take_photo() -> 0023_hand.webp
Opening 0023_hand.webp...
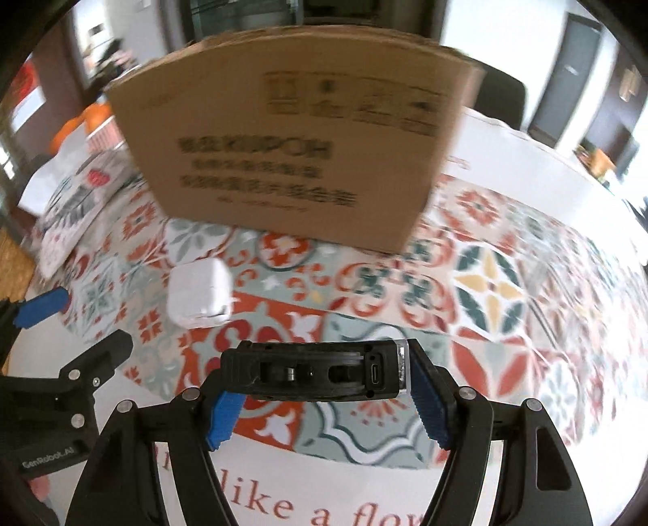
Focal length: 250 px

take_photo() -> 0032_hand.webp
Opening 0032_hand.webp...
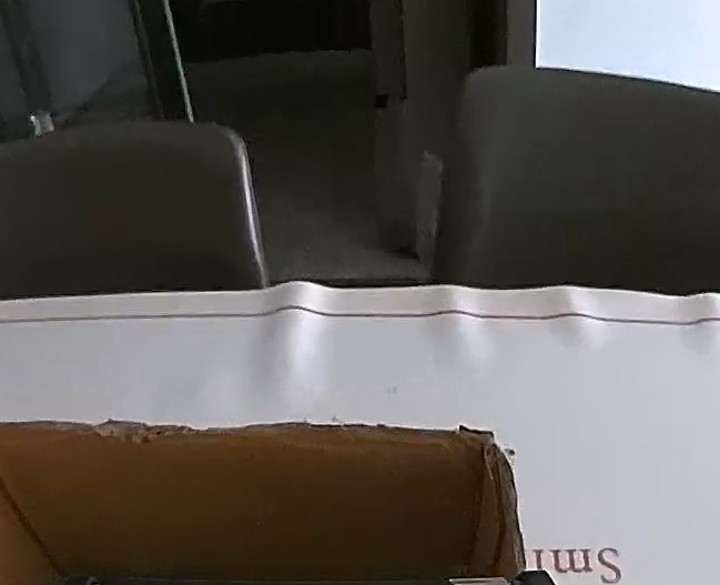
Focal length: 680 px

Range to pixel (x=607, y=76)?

66.3 cm

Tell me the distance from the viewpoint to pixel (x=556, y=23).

117.9 cm

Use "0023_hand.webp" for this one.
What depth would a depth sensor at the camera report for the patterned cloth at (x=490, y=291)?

18.1 cm

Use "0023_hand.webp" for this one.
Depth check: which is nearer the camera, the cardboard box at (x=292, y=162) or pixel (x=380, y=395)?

pixel (x=380, y=395)

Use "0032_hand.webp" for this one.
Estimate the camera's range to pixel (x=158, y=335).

53.4 cm

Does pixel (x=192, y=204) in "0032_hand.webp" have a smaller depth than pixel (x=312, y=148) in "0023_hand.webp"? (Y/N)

N

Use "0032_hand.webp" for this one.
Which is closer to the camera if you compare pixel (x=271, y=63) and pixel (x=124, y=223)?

pixel (x=124, y=223)

